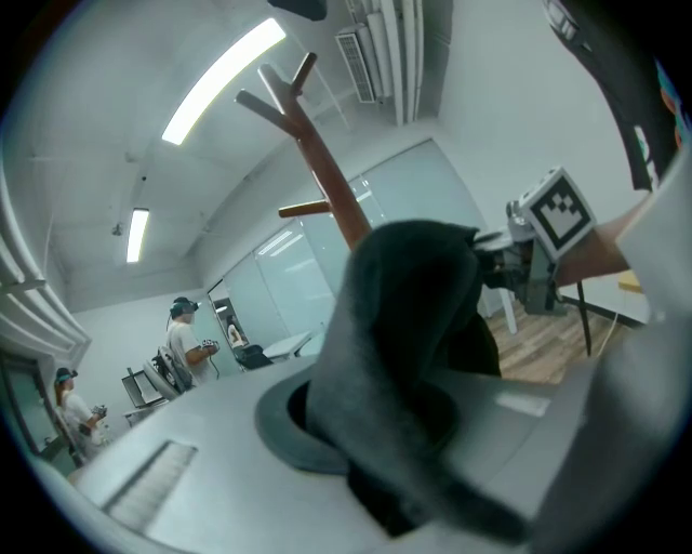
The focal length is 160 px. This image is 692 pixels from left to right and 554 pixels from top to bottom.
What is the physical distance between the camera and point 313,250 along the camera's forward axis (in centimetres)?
233.5

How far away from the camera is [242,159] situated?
184.8 cm

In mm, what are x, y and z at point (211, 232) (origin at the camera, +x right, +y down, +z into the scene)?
(-2820, -904, 2755)

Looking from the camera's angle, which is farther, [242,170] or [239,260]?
[239,260]

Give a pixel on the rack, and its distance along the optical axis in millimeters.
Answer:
[324,179], 168 millimeters

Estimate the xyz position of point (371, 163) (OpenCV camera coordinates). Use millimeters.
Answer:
(332, -1549, 1992)

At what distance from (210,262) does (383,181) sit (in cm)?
371.2

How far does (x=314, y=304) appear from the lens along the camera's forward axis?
2416 mm

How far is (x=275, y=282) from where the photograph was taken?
2.553 m

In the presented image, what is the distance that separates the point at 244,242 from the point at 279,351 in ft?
6.402

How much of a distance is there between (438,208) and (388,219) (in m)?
0.675

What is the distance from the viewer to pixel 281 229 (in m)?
2.422

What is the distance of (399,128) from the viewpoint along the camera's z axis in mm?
1825

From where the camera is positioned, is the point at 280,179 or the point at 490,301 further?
the point at 280,179

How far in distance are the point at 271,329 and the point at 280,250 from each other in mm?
1409

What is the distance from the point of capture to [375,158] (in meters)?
1.970

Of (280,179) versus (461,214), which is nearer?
(461,214)

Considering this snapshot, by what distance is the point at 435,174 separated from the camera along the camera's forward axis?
5.984 ft
